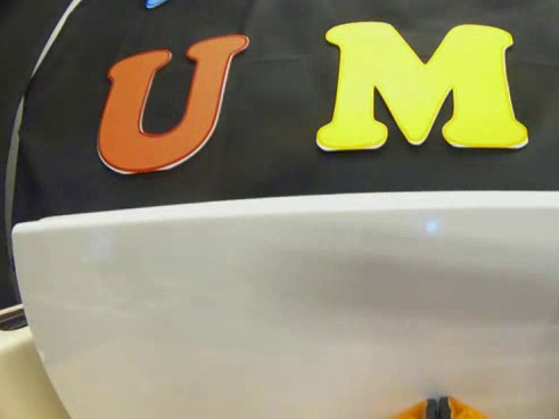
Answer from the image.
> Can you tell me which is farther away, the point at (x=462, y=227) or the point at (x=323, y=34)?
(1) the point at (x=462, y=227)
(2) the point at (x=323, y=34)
2
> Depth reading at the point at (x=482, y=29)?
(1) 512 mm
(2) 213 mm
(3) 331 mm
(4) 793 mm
1
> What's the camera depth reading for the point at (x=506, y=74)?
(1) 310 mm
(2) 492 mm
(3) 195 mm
2
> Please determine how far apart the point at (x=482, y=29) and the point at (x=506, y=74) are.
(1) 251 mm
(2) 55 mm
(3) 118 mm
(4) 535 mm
3
